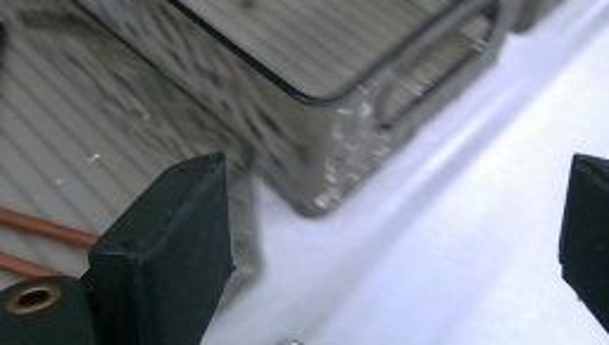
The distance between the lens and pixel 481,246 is 8.6 in.
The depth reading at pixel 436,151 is 9.6 in.
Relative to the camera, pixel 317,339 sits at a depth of 7.8 in.
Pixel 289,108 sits 6.7 in from the camera.
